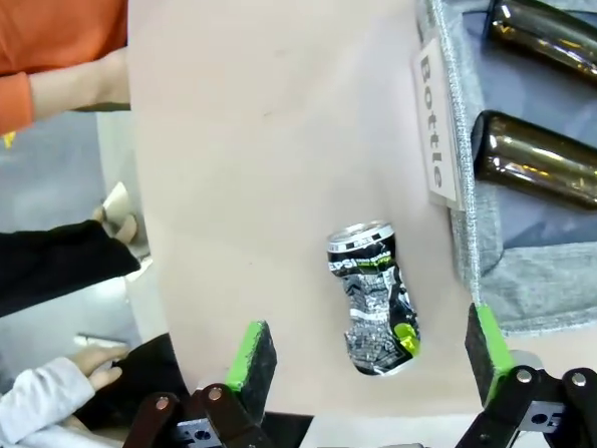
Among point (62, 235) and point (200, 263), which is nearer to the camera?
point (200, 263)

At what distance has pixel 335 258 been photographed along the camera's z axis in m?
0.28

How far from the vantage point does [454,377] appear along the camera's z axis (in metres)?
0.31

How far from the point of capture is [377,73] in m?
0.29

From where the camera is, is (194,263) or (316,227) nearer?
(316,227)

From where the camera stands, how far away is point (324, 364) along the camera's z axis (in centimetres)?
35.3

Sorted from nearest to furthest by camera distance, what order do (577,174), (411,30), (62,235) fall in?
(577,174)
(411,30)
(62,235)

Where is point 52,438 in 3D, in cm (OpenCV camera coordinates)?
(-25.6, 22.0, 26.5)

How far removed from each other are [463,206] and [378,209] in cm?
10.2

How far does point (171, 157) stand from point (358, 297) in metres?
0.24

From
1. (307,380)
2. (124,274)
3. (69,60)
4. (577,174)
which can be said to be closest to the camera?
(577,174)

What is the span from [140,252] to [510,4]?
171.7 cm

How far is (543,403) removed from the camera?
0.246 feet

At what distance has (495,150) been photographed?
0.22 meters

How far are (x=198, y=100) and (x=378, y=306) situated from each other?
0.860ft

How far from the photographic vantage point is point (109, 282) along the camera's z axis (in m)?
1.82

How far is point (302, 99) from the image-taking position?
1.030ft

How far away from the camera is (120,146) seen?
1.59 metres

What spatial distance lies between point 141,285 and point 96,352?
1422 mm

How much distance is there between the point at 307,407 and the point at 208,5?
0.45m

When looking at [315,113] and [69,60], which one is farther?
[69,60]

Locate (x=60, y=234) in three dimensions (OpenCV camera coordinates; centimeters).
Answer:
(-94.0, 3.7, 122.5)

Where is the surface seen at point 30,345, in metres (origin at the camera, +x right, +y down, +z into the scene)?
(-2.278, 1.018, 2.365)
